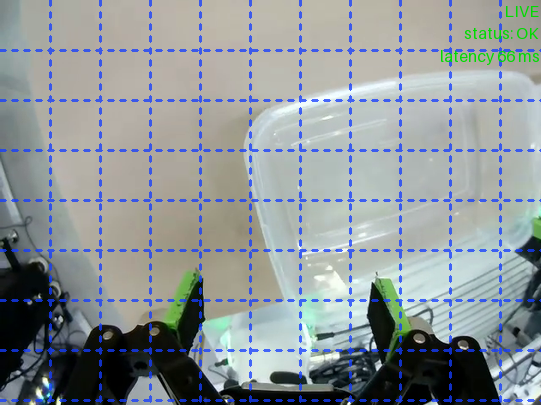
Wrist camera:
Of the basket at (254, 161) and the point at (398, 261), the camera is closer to the basket at (254, 161).
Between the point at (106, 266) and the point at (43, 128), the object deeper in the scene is the point at (106, 266).
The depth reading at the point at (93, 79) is 28.5 cm.
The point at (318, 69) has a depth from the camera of 30.7 cm.
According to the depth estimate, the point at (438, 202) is 36.8 cm from the camera.
